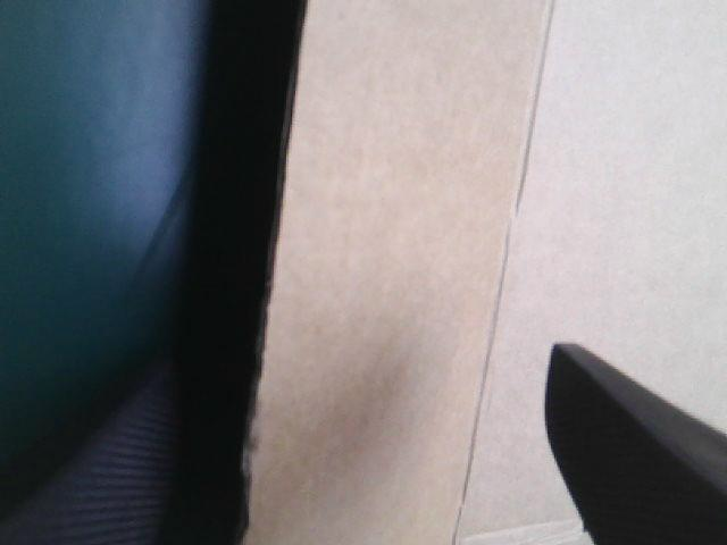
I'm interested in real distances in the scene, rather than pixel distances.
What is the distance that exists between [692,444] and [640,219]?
0.437 feet

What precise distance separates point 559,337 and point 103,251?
0.468 ft

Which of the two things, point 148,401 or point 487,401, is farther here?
point 487,401

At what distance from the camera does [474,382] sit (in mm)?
169

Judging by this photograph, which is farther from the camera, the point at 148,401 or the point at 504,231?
the point at 504,231

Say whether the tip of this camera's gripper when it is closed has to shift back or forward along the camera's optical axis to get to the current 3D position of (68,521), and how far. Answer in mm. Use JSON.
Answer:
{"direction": "back", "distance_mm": 44}

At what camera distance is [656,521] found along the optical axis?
0.265ft

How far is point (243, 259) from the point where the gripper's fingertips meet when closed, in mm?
41

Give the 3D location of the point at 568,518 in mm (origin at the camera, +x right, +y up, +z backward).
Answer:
(76, -99, -206)

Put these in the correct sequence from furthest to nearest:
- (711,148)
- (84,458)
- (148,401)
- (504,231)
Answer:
(711,148) → (504,231) → (148,401) → (84,458)

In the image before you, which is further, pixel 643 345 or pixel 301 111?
pixel 643 345

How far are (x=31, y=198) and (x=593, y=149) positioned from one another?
156 millimetres

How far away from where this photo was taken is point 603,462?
3.79 inches

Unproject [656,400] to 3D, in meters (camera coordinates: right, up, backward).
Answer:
(0.048, -0.025, -0.092)

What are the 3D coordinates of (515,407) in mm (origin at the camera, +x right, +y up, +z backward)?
(51, -53, -185)

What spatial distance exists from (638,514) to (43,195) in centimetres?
11.7

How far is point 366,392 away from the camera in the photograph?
12.4 cm

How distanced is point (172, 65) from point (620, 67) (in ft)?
0.452

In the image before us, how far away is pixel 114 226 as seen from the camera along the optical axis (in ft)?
0.380

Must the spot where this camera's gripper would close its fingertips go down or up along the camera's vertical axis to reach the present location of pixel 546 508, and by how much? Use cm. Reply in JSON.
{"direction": "down", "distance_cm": 6.2}

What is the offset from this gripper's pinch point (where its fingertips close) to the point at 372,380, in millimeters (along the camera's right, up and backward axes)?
(1, 1, -4)

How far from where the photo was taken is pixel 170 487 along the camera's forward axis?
0.366 feet

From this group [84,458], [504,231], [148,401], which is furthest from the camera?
[504,231]

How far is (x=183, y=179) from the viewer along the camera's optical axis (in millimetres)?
121

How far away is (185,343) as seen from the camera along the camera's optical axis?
0.127 m

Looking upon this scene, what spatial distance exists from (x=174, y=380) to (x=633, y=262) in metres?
0.160

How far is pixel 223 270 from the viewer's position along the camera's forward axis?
128 mm
